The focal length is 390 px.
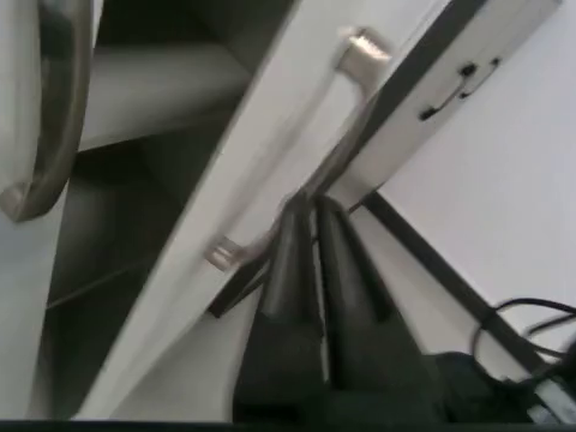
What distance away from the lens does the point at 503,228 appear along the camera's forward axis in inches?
42.51

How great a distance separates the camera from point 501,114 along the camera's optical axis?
102.9cm

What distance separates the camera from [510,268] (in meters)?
1.067

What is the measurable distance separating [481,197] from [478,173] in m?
0.068

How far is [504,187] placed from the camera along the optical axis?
105.7cm

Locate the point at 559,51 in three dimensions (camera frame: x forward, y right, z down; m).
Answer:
(0.913, 0.628, -0.382)

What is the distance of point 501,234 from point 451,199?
0.161m

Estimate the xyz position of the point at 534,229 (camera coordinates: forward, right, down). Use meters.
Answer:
(1.036, 0.648, 0.037)

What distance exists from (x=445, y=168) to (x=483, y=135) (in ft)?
0.429

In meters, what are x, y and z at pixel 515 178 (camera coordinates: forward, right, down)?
(1.038, 0.598, -0.100)

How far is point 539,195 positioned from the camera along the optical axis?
1014 millimetres

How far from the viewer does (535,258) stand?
101.7 cm

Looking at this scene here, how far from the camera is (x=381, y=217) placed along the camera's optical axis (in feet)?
4.195

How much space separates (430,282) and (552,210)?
1.254 ft

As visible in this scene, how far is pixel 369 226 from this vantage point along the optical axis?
4.067 feet

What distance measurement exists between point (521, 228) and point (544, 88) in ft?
1.175

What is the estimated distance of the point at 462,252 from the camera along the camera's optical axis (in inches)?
45.36
